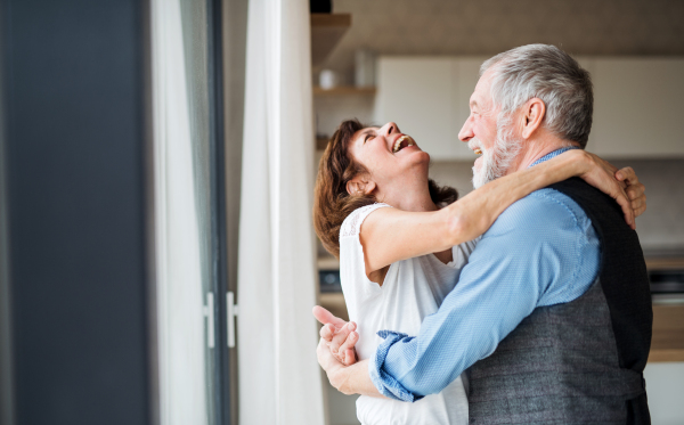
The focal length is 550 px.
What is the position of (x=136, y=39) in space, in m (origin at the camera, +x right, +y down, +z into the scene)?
(-0.22, -0.19, 0.59)

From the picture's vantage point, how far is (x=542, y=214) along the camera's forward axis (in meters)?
0.86

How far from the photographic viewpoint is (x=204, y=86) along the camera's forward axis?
1493 millimetres

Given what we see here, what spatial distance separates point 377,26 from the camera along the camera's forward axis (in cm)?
434

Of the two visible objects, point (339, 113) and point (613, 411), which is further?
point (339, 113)

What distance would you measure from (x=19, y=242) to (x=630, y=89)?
14.3 feet

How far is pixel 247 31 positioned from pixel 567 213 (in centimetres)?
124

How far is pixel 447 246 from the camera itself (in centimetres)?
88

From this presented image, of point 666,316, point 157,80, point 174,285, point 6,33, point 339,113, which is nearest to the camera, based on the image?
point 6,33

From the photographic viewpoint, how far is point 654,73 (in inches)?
158

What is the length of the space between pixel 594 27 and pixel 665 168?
1272 millimetres

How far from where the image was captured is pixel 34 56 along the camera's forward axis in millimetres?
450

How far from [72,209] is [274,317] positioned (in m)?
1.23

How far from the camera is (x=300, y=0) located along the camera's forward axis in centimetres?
151

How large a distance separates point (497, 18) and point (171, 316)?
416 centimetres

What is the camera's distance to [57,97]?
1.57ft

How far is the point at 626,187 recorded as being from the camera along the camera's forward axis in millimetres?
996

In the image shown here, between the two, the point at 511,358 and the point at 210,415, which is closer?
the point at 511,358

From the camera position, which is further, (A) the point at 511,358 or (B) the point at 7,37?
(A) the point at 511,358

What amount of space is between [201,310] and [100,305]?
932mm

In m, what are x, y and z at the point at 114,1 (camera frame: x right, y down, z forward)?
(-0.23, -0.21, 0.56)

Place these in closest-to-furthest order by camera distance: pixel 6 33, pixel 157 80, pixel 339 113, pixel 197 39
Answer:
pixel 6 33 < pixel 157 80 < pixel 197 39 < pixel 339 113

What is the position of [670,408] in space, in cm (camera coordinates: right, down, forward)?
(125, 75, 210)
